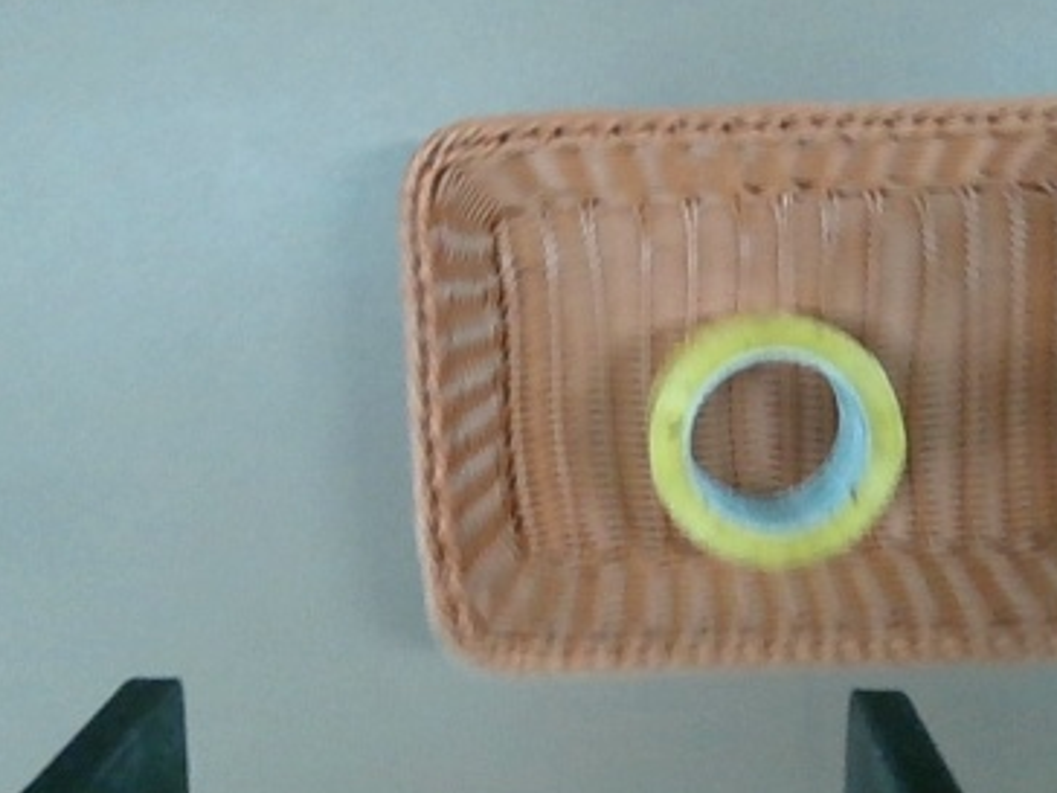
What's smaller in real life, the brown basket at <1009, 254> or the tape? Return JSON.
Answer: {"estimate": "tape"}
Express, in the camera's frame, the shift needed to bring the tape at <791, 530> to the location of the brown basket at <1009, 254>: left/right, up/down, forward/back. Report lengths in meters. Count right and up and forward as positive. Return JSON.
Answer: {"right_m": 0.104, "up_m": 0.135, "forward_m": -0.008}
